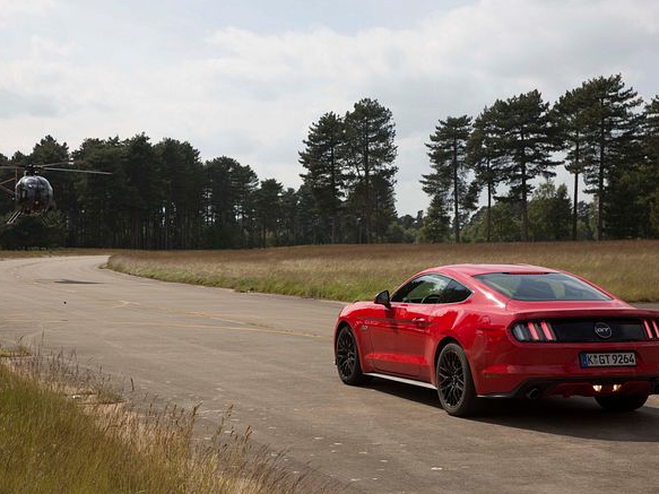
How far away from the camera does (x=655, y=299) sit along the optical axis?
26.9 meters

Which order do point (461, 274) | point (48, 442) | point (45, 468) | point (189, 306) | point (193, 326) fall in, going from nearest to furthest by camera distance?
point (45, 468)
point (48, 442)
point (461, 274)
point (193, 326)
point (189, 306)

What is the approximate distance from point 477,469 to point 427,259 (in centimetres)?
4216

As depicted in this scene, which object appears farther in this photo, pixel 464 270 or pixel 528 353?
pixel 464 270

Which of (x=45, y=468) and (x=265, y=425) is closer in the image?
(x=45, y=468)

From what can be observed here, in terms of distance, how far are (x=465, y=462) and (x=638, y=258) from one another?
34359 mm

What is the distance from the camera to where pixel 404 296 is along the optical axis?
36.3ft

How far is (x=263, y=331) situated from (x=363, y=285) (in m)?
13.7

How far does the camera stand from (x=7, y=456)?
215 inches

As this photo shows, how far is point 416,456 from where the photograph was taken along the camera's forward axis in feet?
24.7

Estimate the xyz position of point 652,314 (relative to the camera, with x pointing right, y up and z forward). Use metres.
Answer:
(3.12, -0.65, 9.21)

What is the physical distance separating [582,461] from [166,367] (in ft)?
23.5

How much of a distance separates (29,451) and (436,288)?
5.66 metres

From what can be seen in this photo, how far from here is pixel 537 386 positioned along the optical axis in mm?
8668

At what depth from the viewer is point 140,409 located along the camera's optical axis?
9423 mm

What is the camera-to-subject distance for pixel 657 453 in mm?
7667

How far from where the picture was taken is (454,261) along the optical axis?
44.8 meters

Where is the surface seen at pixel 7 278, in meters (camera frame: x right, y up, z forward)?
(-16.02, -1.58, 46.49)

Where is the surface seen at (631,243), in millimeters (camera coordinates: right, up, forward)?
(18551, 207, 58713)

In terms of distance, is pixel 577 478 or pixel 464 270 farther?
pixel 464 270

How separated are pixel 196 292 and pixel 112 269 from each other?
3051 cm

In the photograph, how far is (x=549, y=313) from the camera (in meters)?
8.86

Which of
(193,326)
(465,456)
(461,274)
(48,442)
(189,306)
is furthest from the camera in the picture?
(189,306)
